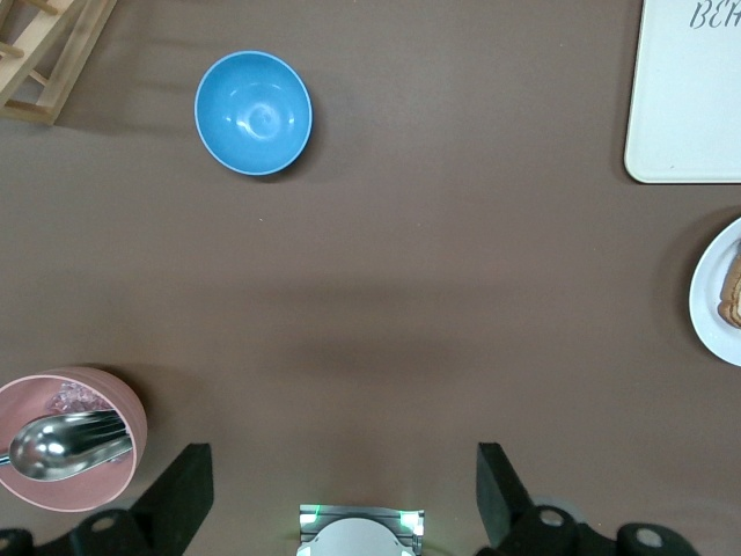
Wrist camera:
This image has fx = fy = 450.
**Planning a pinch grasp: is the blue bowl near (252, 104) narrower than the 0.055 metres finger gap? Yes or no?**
No

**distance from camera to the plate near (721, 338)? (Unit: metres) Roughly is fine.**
0.61

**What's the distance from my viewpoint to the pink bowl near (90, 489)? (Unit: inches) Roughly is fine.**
24

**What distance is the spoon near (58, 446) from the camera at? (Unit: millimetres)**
591

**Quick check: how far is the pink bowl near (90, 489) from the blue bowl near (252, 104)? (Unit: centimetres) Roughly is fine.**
56

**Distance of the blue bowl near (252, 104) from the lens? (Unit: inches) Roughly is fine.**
21

